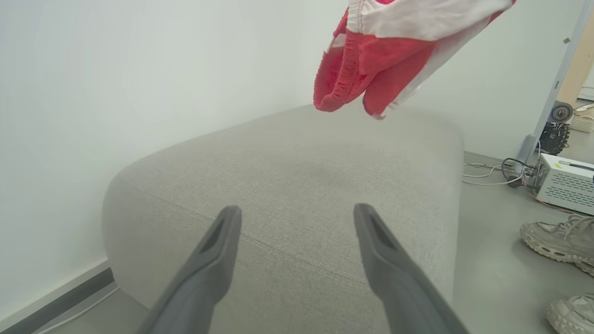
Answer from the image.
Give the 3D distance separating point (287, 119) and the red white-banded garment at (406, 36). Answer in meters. Approximately 0.53 meters
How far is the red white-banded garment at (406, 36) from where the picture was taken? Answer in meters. Approximately 0.22 meters
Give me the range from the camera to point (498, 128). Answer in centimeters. Approximately 133 centimeters
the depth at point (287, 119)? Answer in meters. Approximately 0.74 meters
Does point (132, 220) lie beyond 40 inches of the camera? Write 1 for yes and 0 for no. 0
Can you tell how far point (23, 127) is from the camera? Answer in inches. Approximately 19 inches
